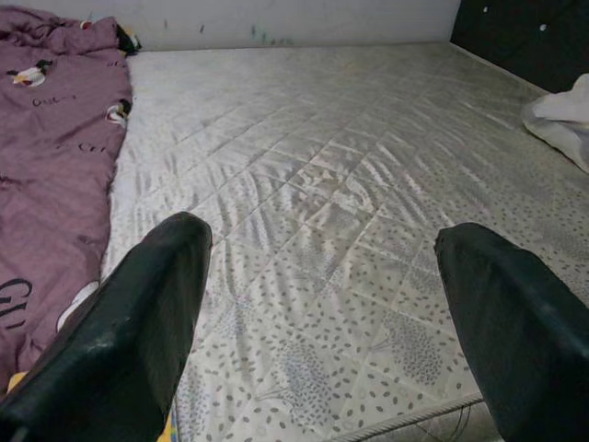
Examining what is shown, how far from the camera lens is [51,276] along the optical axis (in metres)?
0.51

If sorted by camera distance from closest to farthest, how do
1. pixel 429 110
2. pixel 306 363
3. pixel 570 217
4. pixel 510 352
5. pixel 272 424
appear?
pixel 510 352 → pixel 272 424 → pixel 306 363 → pixel 570 217 → pixel 429 110

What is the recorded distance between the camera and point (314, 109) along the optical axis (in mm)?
1024

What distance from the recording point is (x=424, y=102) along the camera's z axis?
1108mm

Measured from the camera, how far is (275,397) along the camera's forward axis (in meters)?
0.43

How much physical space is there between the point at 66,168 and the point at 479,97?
114.4cm

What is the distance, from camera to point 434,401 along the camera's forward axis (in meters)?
0.44

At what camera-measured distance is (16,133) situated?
79.4 cm

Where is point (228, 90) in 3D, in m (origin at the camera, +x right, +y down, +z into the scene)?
(-0.188, -0.363, 1.083)

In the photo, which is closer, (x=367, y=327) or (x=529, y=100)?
(x=367, y=327)

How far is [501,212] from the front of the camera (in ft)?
2.38

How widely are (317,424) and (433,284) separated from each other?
27.5 centimetres

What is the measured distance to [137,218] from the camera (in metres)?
0.65

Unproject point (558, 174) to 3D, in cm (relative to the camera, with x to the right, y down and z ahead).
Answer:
(59.6, -9.5, 84.4)

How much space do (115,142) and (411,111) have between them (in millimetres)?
766

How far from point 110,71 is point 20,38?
313 mm

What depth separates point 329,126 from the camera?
0.95 m

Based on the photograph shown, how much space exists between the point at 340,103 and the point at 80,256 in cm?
77.9

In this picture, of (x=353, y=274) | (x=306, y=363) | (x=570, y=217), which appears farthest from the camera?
(x=570, y=217)

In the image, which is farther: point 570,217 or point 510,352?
point 570,217

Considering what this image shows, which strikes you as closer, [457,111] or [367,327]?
[367,327]

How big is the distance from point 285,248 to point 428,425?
315mm

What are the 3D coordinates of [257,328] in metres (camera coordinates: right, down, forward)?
(-0.049, 0.149, 0.502)
